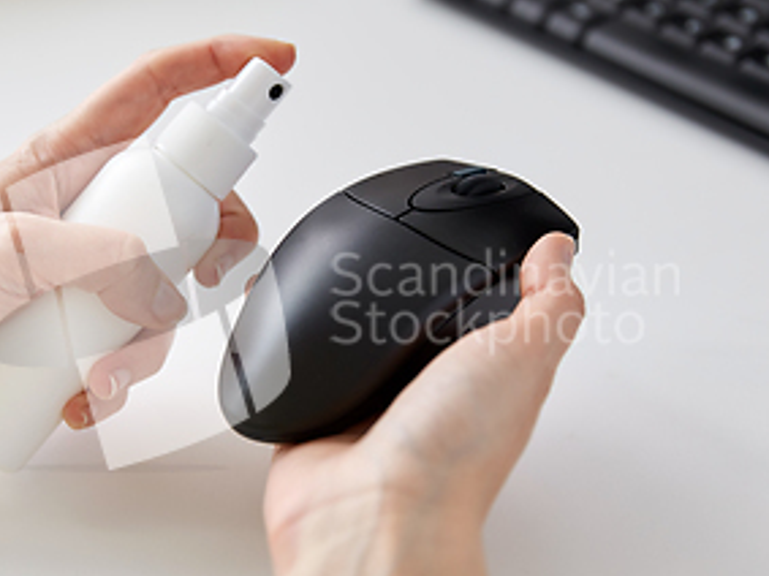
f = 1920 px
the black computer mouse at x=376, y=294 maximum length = 4 inches.
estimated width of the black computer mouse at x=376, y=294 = 2 inches.
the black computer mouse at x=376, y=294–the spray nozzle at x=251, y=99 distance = 3 inches.
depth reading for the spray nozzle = 21 inches.
